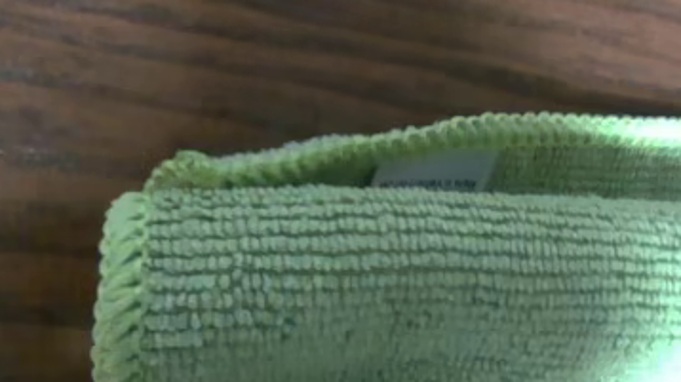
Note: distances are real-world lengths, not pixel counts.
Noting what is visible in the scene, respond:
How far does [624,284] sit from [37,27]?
3.60 inches

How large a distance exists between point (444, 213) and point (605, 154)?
0.134ft

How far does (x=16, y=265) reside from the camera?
0.086m

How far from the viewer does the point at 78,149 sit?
89 millimetres

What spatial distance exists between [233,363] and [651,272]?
6.1cm

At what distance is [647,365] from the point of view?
0.302ft

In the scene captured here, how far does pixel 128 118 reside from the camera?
0.301ft

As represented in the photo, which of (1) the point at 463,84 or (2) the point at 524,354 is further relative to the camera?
(1) the point at 463,84

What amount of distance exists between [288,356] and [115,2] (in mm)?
57

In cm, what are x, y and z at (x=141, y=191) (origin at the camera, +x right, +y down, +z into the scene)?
(-3.0, 0.0, 9.2)

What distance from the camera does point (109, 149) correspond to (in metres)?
0.091

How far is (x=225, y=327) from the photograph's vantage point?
7.6cm

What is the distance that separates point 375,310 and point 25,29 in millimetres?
63

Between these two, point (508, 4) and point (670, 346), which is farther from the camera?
point (508, 4)

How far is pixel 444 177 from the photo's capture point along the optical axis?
3.97 inches

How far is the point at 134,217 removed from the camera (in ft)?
0.257

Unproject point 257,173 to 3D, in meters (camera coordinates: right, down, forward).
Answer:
(-0.012, -0.002, 0.092)

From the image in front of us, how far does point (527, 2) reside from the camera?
0.376 feet

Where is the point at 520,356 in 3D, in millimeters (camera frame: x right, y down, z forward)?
(25, 24, 86)

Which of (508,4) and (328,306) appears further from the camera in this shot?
(508,4)
